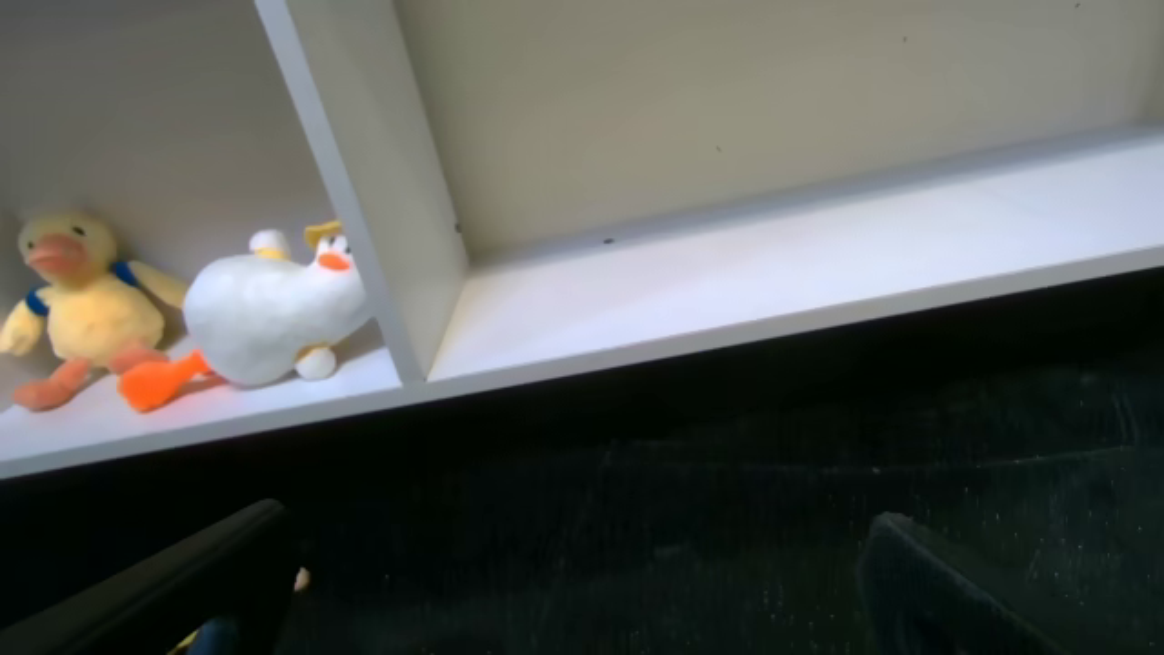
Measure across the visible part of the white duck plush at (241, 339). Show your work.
Physical size ≈ 7.5 cm
Endpoints: (226, 258), (250, 385)
Size in the image = √((250 − 226)² + (385 − 258)²) = 129 px
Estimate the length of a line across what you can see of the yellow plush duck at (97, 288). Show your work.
Physical size ≈ 11.8 cm
Endpoints: (77, 391), (109, 230)
Size in the image = √((109 − 77)² + (391 − 230)²) = 164 px
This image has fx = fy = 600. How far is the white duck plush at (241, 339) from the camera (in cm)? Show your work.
Distance from the camera = focal length × physical size ÷ size in the image = 600 × 7.5 ÷ 129 = 34.9 cm
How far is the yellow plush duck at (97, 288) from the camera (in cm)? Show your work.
Distance from the camera = focal length × physical size ÷ size in the image = 600 × 11.8 ÷ 164 = 43.2 cm
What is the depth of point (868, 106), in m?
0.449
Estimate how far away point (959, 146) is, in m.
0.465
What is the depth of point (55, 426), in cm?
36.7
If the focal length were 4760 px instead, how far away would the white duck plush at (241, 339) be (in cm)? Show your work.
Distance from the camera = focal length × physical size ÷ size in the image = 4760 × 7.5 ÷ 129 = 276.7 cm
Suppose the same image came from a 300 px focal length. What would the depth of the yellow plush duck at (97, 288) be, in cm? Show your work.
Distance from the camera = focal length × physical size ÷ size in the image = 300 × 11.8 ÷ 164 = 21.6 cm
